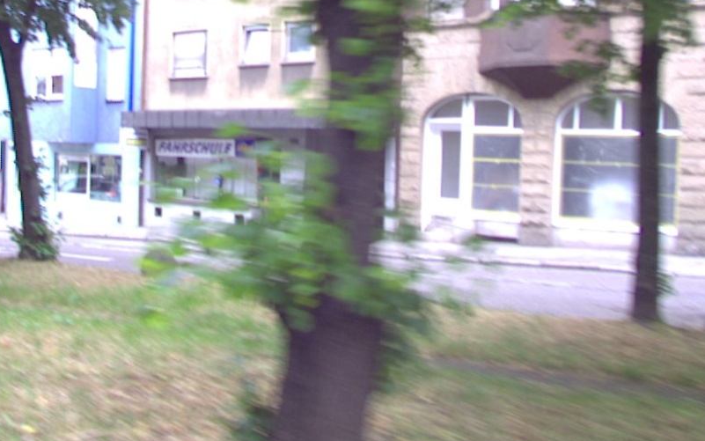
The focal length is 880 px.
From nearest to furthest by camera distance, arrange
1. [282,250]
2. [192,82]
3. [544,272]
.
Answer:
[544,272] < [282,250] < [192,82]

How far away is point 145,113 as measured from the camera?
24.9 m

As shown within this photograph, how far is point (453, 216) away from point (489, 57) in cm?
376

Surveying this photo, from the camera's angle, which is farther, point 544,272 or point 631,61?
point 631,61

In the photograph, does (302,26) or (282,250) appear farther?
(302,26)

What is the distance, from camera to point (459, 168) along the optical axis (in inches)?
886

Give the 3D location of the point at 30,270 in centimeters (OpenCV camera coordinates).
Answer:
(-393, 60, 1038)

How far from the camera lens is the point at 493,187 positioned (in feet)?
67.3

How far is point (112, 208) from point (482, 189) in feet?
40.1

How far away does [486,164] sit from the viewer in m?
20.0

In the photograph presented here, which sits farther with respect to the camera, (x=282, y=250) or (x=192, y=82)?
(x=192, y=82)

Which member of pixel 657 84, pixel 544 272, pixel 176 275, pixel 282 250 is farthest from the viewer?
pixel 282 250

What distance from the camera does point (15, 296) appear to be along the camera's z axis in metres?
8.62

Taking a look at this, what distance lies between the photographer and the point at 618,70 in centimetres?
1795

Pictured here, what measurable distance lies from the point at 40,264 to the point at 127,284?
2.52 meters

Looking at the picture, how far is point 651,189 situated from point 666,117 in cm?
447

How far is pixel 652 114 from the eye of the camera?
71.8 feet

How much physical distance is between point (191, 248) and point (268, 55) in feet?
23.2

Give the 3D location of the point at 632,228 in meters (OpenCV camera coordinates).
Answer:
(5.46, 0.12, 18.18)

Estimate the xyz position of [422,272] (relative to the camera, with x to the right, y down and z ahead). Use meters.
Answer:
(1.06, 0.79, 14.09)

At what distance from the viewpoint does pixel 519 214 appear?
768 inches

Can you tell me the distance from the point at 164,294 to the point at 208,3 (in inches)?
679

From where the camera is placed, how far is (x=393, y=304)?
340 inches
